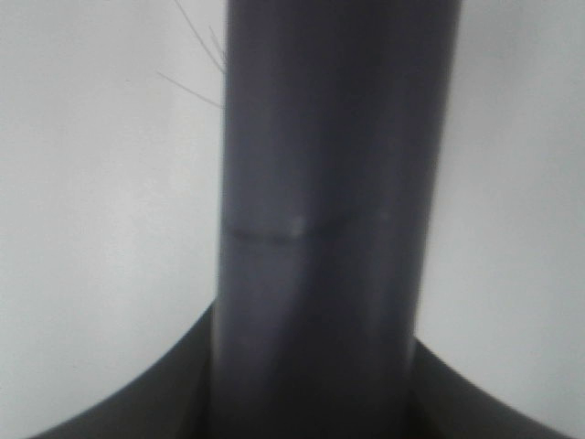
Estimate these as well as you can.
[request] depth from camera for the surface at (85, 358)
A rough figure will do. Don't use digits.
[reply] twenty-seven centimetres
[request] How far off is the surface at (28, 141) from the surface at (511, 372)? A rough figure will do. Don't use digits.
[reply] thirty centimetres
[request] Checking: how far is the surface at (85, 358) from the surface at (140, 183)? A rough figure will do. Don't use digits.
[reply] eleven centimetres
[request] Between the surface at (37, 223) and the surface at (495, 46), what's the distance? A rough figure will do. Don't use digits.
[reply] twenty-five centimetres
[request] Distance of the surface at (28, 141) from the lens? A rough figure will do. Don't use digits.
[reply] twenty-four centimetres
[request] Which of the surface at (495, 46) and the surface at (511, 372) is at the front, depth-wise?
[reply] the surface at (495, 46)
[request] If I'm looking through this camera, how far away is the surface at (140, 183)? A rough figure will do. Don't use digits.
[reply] twenty-four centimetres
